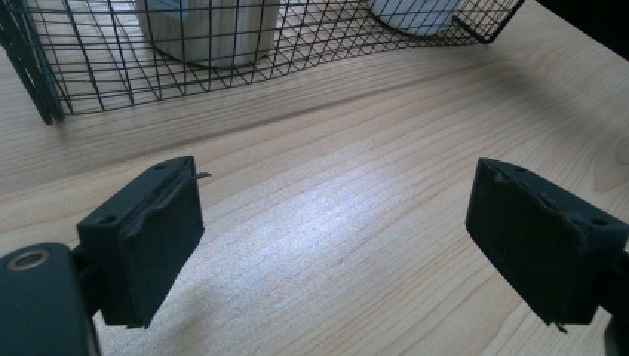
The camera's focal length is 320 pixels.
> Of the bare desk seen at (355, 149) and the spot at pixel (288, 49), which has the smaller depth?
the bare desk seen at (355, 149)
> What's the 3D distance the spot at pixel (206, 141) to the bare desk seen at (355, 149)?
0.084 metres
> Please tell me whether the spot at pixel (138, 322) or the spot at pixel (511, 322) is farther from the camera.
the spot at pixel (511, 322)
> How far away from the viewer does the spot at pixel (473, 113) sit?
0.246 metres
